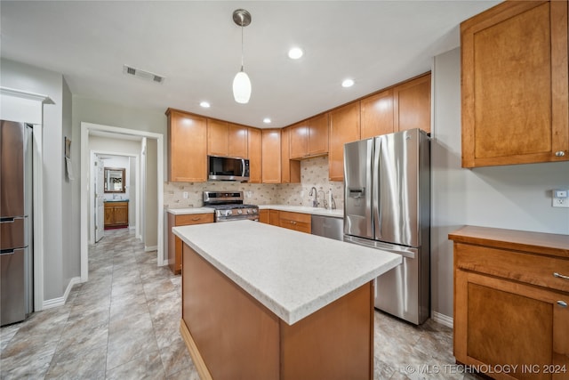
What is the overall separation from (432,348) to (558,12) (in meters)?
2.38

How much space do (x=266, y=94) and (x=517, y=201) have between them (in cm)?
269

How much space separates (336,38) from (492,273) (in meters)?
2.01

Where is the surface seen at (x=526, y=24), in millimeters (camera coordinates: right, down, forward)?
(1540, -1051, 1351)

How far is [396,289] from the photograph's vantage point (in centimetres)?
205

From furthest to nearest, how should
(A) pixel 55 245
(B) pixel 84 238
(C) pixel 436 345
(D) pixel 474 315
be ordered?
(B) pixel 84 238, (A) pixel 55 245, (C) pixel 436 345, (D) pixel 474 315

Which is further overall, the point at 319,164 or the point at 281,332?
the point at 319,164

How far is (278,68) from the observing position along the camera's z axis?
85.7 inches

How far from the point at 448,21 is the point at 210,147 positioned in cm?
327

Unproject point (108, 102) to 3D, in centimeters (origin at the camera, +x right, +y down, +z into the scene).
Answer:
(-253, -125, 304)

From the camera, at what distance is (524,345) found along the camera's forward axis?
1224 mm

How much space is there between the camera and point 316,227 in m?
3.04

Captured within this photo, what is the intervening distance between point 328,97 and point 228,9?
1722 mm

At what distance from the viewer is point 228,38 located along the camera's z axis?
1.74 m

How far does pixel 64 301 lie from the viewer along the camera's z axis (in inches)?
90.3

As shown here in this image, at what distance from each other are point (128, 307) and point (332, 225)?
8.05ft

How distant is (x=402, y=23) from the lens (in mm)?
1599

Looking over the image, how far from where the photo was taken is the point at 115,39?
177cm

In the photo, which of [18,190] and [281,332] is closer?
[281,332]

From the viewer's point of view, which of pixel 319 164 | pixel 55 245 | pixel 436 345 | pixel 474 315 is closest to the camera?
pixel 474 315

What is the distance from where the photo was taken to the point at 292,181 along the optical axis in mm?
4180

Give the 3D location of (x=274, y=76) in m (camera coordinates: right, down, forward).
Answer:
(-0.11, -1.24, 2.32)

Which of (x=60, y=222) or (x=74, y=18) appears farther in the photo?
(x=60, y=222)
